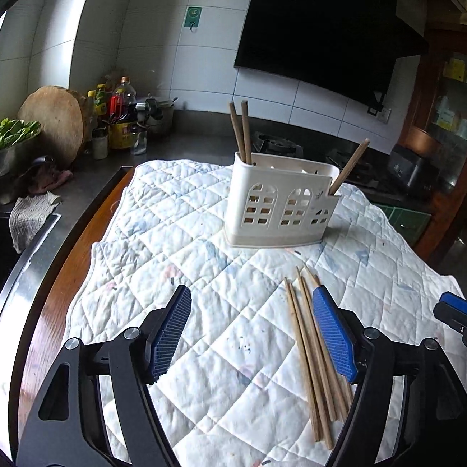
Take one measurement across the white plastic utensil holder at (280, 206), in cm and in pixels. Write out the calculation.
True size ≈ 15.6 cm
Opposite edges: (277, 247), (289, 157)
Size in pixels = √((289 - 277)² + (247 - 157)²) = 91 px
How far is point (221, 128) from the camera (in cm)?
104.5
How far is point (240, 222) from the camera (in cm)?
34.1
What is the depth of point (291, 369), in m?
0.214
